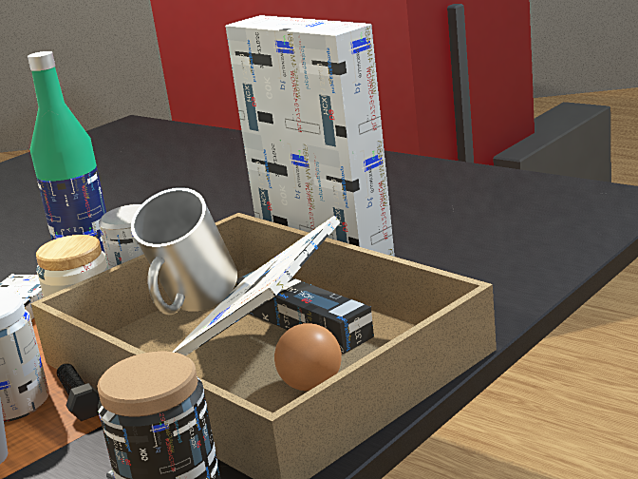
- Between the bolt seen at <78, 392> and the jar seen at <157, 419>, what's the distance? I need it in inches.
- 10.8 in
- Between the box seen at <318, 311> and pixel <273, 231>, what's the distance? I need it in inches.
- 7.3 in
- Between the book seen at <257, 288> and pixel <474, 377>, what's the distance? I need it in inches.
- 9.2 in
